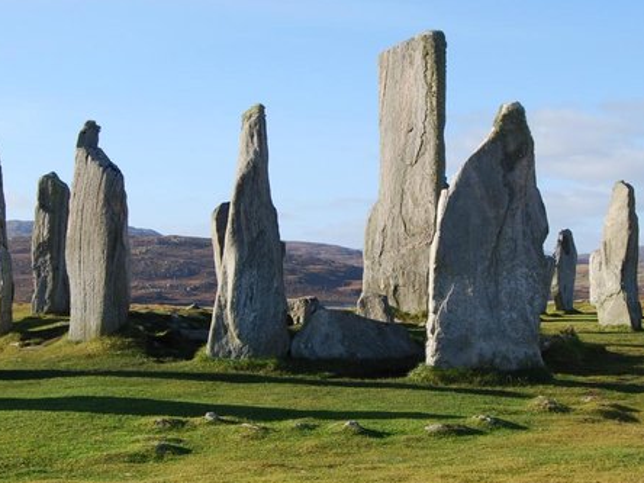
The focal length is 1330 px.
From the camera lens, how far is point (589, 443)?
55.5ft

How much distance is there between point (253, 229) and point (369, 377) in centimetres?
345

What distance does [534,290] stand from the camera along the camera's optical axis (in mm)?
23689

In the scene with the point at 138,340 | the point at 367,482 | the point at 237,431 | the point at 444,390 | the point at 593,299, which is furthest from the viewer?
the point at 593,299

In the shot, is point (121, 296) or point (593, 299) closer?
point (121, 296)

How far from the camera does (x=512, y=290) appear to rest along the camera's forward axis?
23570mm

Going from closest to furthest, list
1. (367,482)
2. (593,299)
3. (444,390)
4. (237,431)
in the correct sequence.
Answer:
(367,482), (237,431), (444,390), (593,299)

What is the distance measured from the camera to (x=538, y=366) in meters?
23.6

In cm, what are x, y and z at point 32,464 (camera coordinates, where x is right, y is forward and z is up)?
(-339, 1587, -262)

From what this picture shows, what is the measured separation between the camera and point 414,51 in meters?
33.3

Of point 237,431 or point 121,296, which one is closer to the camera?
point 237,431

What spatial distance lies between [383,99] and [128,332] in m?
10.7

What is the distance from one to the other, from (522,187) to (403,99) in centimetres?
1041

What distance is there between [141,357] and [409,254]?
9.65 m

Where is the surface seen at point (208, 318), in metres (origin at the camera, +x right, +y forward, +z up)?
(-2.53, 29.94, -1.72)

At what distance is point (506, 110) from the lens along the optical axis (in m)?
23.9

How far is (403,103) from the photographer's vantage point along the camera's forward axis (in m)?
33.5

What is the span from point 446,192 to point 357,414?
18.1 ft

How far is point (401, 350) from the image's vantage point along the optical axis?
25265 mm

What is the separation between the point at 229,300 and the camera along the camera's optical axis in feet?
80.9

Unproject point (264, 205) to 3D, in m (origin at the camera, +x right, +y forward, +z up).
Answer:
(-1.06, 24.80, 0.67)

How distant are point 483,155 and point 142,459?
32.4 feet

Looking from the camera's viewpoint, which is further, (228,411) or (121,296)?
(121,296)
